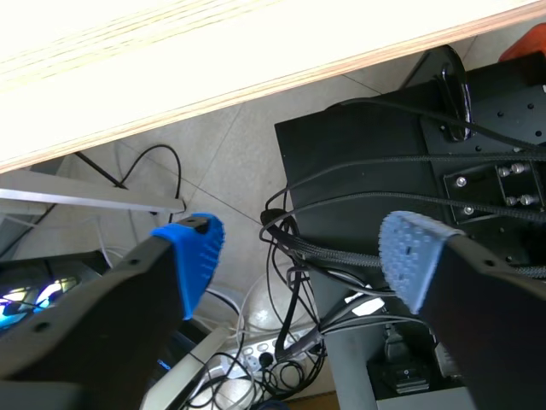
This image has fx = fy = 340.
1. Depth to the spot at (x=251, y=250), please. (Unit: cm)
Around 91.5 centimeters
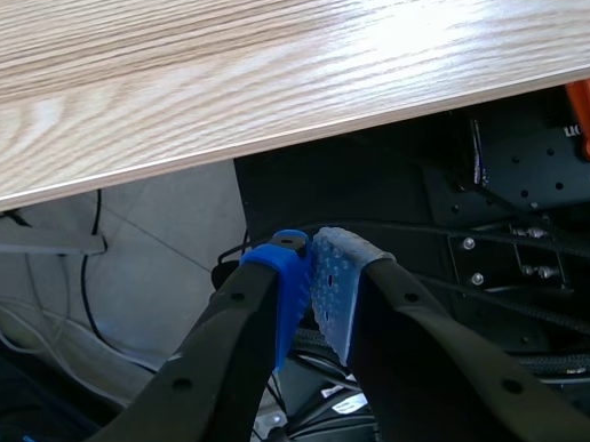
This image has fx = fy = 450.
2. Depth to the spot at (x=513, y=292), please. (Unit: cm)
Around 36.2 centimeters
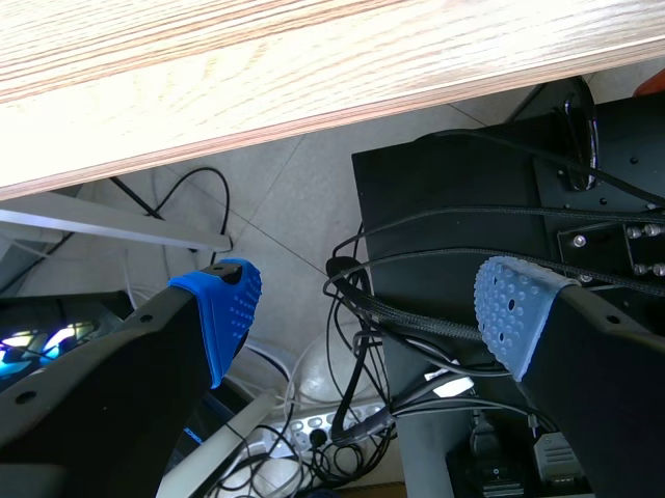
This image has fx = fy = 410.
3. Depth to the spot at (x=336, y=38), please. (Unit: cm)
Around 16.1 centimeters
